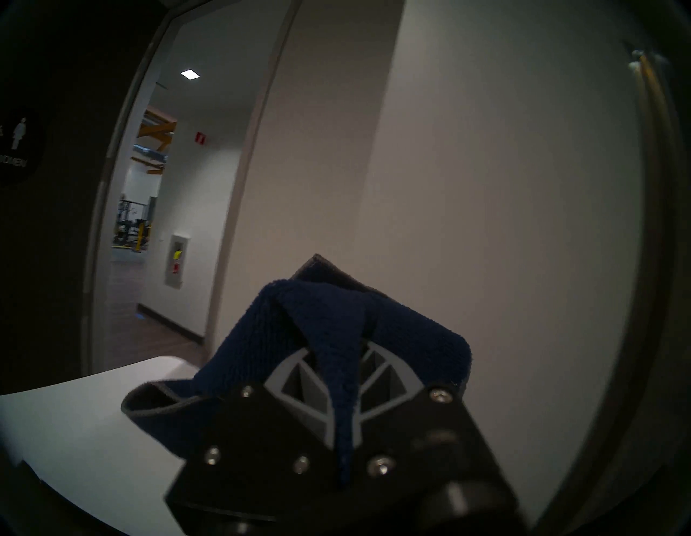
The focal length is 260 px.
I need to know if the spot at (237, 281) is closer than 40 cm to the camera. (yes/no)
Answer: No.
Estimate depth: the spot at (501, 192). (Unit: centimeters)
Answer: 23.5 cm.
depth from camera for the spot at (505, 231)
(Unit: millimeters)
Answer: 232 mm.
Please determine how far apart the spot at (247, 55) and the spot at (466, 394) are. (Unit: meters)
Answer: 2.474 m.
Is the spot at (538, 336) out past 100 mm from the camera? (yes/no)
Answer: Yes.
